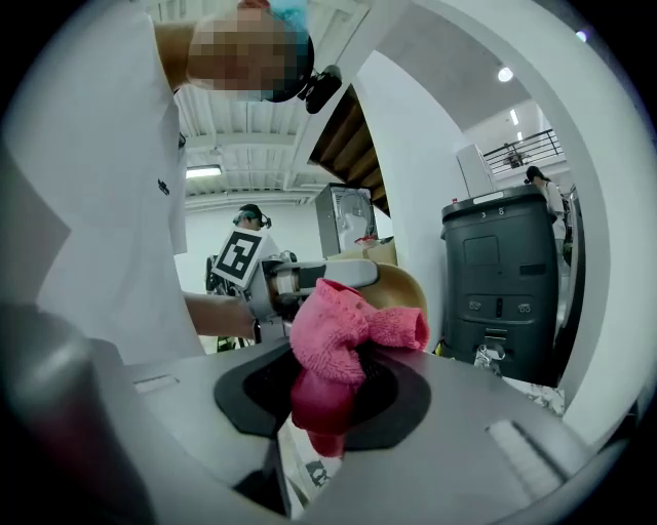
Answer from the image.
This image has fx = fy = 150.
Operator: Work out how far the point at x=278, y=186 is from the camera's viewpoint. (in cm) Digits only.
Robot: 307.7
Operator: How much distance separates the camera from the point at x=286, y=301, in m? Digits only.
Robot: 0.176
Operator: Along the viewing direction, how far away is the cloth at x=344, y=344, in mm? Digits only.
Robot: 74
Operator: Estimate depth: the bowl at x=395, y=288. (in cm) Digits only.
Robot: 17.1
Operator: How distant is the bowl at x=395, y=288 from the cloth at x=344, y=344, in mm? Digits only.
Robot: 120
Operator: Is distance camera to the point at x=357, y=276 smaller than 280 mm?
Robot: Yes.
